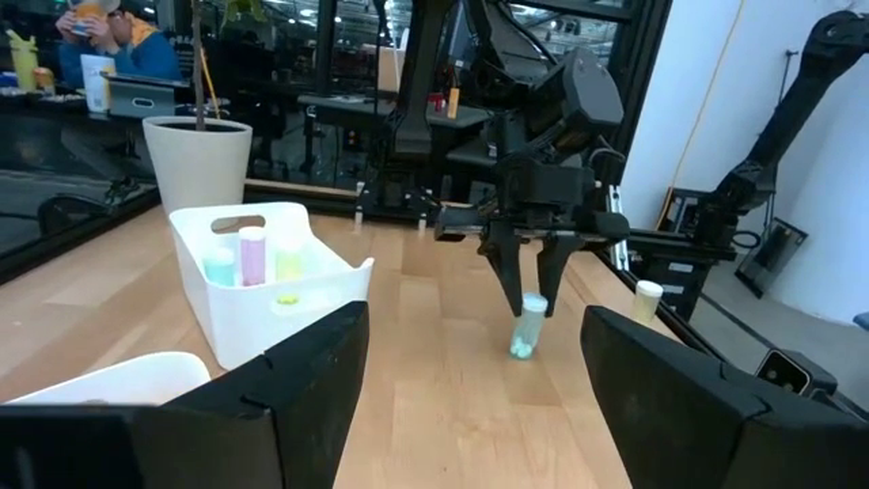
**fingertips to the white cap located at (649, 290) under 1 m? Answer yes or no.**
yes

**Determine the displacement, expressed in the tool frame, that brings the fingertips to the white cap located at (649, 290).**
right by 0.218 m / down by 0.149 m / forward by 0.337 m

